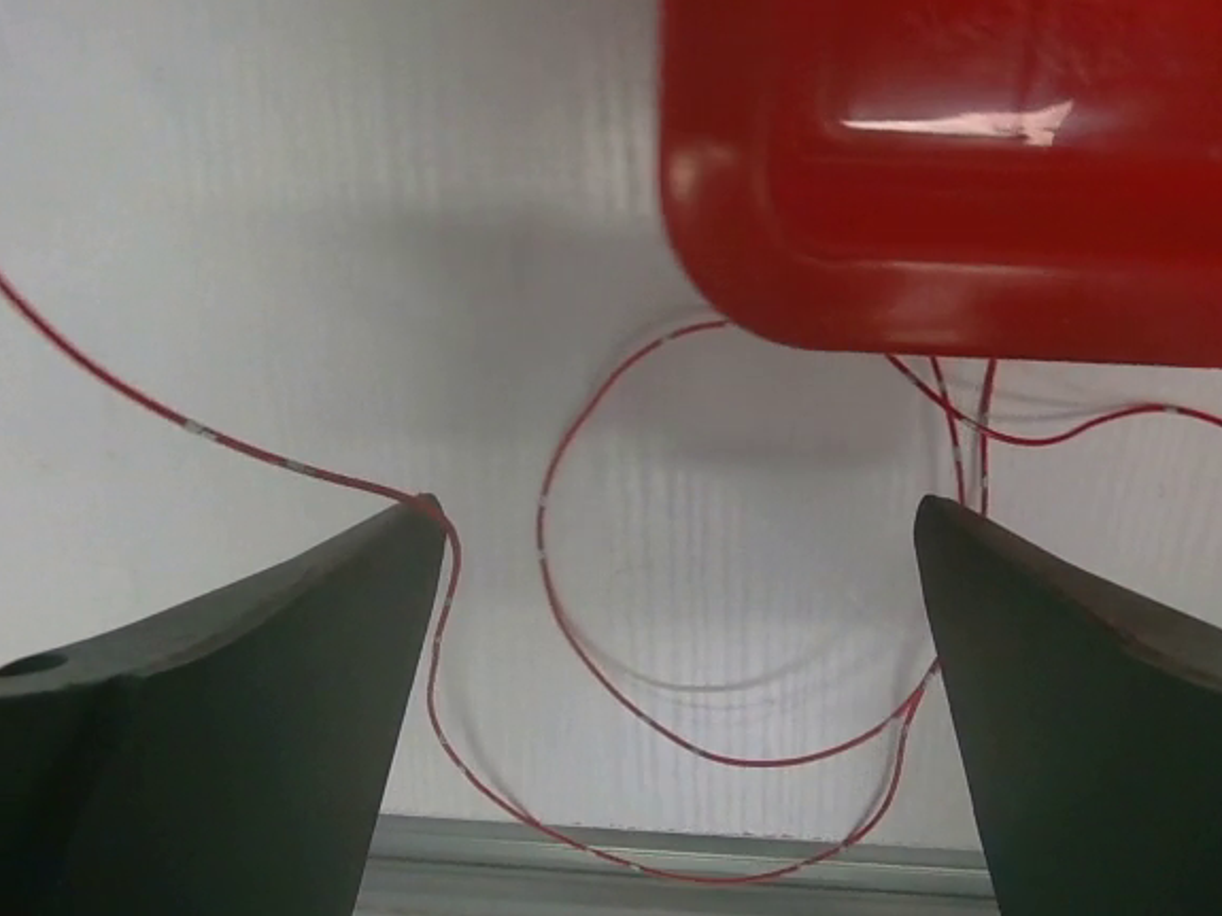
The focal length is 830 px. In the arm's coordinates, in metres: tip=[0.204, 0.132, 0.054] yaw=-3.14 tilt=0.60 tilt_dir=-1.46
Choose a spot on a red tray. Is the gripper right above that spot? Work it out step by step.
Red tray: at (1040, 132)
Where the gripper would land: (688, 454)
Gap right in the image ~ 0.068 m
Gap up in the image ~ 0.068 m
Image right, in the arm's axes = (cos(yaw), sin(yaw)) = (cos(-3.14), sin(-3.14)) = (-1.000, -0.002)
Image up, in the arm's axes = (-sin(yaw), cos(yaw)) = (0.002, -1.000)
Move = gap right * image right + gap up * image up = 0.068 * (-1.000, -0.002) + 0.068 * (0.002, -1.000) = (-0.068, -0.068) m
New position = tip + move = (0.204, 0.132) + (-0.068, -0.068) = (0.136, 0.064) m
Length of the move = sqrt((-0.068)**2 + (-0.068)**2) = 0.096 m
Lined up (within 0.02 m)? 0.096 >= 0.02, so no
